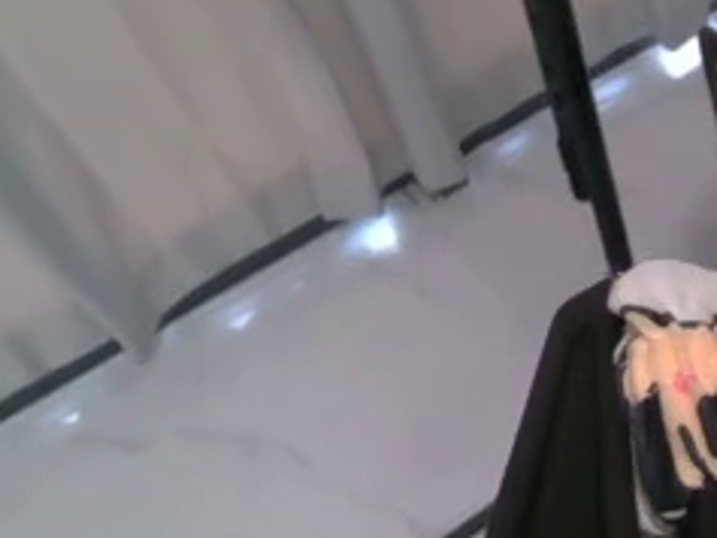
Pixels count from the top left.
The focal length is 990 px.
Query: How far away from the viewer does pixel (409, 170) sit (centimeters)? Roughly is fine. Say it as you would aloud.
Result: One hundred sixty-four centimetres.
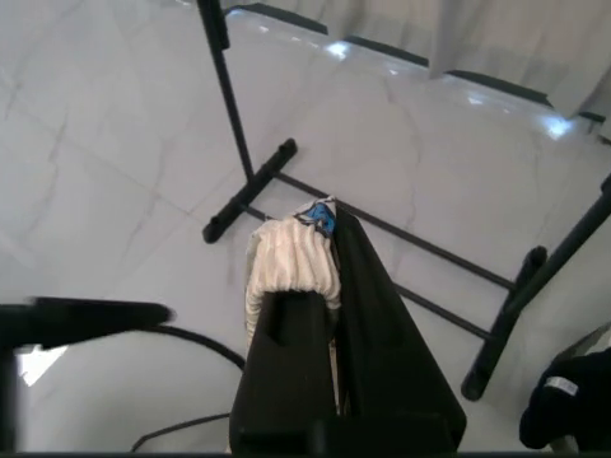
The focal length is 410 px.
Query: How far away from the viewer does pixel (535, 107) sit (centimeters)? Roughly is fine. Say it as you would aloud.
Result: One hundred twenty-eight centimetres.
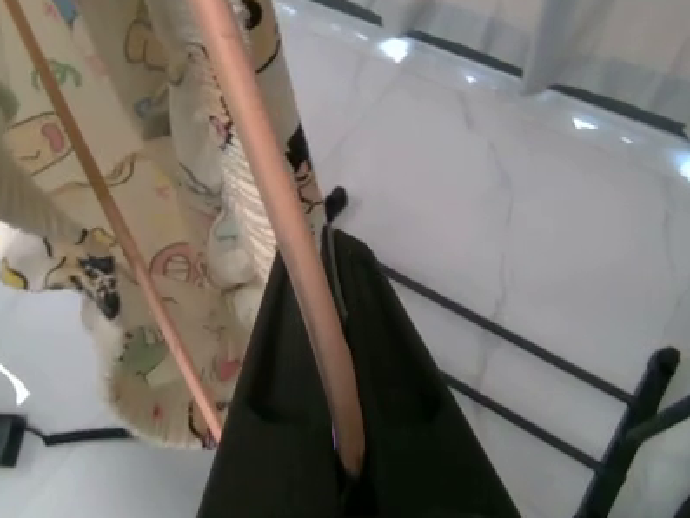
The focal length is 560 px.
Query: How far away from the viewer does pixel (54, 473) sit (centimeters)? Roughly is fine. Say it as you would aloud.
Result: One hundred two centimetres.
